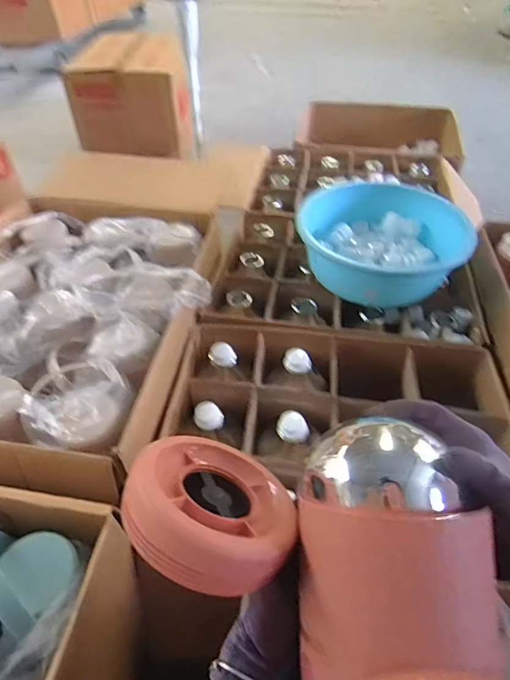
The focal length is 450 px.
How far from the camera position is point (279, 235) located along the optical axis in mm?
1223

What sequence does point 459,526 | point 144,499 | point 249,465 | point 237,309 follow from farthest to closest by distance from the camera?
1. point 237,309
2. point 249,465
3. point 144,499
4. point 459,526

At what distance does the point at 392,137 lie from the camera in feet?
5.89

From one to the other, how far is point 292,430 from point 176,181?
0.72m

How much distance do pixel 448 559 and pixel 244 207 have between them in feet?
3.58

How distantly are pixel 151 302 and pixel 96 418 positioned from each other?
0.24 meters

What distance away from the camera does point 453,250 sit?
0.99m

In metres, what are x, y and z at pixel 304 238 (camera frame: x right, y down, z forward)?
(0.105, -0.217, 0.953)

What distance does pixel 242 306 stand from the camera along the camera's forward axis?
1.01 meters

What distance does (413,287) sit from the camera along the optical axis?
0.92m

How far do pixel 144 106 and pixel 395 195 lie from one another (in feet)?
4.70

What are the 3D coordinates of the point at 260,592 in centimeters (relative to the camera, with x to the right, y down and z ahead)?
(0.5, 21.6, 38.1)

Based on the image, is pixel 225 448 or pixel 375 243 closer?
pixel 225 448

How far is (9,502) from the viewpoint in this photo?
1.990ft

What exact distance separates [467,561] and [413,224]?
0.89m

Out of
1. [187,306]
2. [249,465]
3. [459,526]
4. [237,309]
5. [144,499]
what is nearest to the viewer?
[459,526]

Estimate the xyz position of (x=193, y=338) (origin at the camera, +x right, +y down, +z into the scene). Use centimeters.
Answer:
(-12.4, -0.3, 89.5)

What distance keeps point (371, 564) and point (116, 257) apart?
88.0cm

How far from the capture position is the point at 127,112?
199.0cm

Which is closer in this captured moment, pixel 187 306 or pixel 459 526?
pixel 459 526

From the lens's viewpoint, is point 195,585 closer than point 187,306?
Yes

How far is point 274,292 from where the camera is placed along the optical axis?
3.308 ft

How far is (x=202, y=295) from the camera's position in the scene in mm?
895
